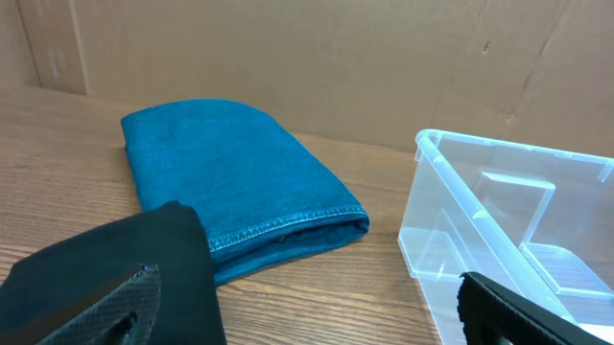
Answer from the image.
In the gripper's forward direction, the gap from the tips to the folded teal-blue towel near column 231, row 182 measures 23.2 centimetres.
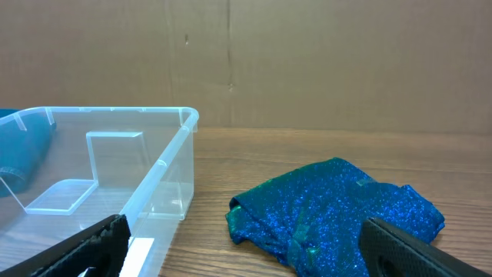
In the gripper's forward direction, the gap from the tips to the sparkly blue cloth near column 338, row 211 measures 17.2 centimetres.
